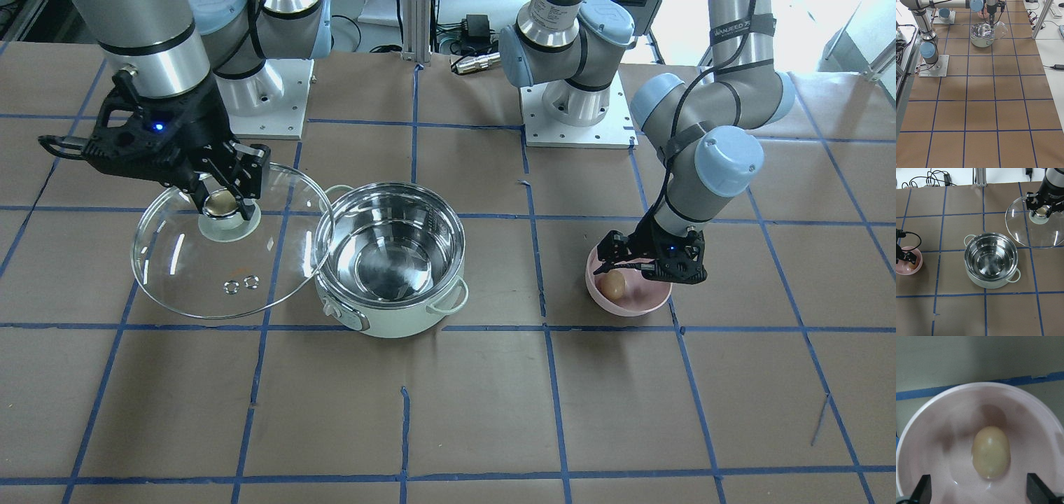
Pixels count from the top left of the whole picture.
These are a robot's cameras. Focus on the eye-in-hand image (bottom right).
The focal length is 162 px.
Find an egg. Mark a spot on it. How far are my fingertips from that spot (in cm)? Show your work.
Where the fingertips would meet: at (977, 478), depth ≈ 16.0 cm
Egg: at (991, 452), depth ≈ 16.8 cm
Ahead = object depth − fingertip depth = 16.8 − 16.0 = 0.8 cm
Right of the fingertips ≈ 1.5 cm
Down from the fingertips ≈ -2.4 cm
Distance = √(ahead² + right² + down²) = √(0.8² + 1.5² + (-2.4)²) = 2.9 cm
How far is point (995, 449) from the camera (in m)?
0.168
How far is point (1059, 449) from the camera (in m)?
0.142
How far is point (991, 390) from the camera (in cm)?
13.7
